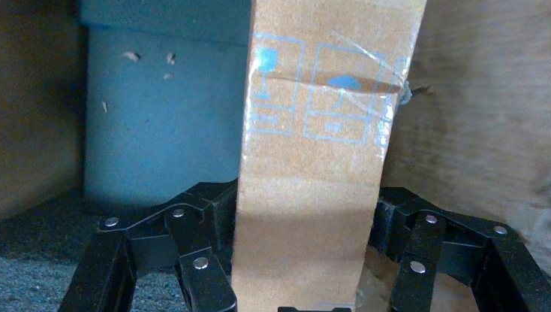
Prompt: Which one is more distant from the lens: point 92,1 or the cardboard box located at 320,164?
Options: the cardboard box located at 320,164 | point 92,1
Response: point 92,1

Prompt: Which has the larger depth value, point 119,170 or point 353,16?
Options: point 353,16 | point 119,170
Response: point 119,170

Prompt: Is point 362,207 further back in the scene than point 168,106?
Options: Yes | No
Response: No

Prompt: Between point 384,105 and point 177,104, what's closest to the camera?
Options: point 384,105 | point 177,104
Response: point 384,105

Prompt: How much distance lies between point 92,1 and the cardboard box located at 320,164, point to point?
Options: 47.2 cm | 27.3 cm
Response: 27.3 cm

